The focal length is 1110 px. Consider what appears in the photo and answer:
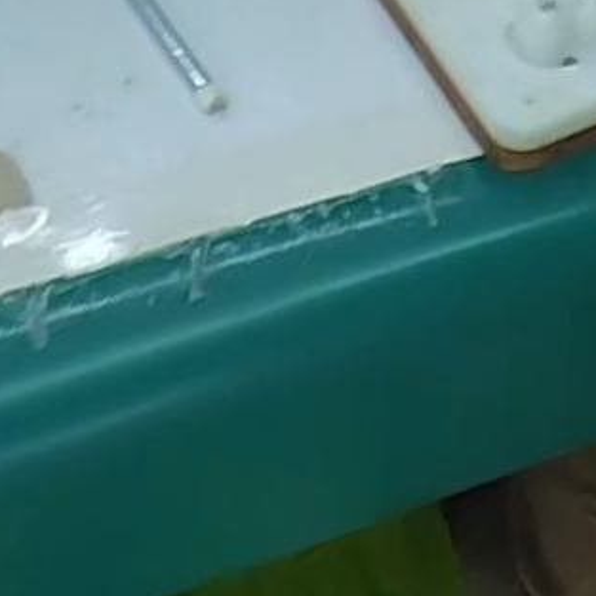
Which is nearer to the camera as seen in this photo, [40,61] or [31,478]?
[31,478]

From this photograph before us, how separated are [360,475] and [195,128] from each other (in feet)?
0.37

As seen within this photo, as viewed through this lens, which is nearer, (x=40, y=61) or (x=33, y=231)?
(x=33, y=231)

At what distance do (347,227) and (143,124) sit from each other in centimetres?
6.8

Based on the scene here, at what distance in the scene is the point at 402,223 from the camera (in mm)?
300

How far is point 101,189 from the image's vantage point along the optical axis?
31.0 cm

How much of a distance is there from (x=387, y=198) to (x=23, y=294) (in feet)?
0.33

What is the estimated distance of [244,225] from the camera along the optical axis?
30.2 centimetres

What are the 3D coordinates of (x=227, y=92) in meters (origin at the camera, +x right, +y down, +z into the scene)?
(-0.020, -0.060, 0.324)

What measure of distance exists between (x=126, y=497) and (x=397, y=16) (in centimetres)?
15.9

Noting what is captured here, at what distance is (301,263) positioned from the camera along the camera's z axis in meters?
0.30

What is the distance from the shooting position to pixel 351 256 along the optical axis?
301mm

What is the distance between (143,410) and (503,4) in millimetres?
151

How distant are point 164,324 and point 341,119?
7.9 cm

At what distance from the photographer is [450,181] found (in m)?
0.30

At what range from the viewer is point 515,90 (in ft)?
0.95

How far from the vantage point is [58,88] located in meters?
0.33

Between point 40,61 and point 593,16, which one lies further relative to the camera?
point 40,61

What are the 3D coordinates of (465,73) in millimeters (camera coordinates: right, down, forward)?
(46, -62, 301)

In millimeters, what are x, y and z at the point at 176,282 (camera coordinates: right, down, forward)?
(-31, -4, 291)

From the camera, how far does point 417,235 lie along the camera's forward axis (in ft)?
0.98
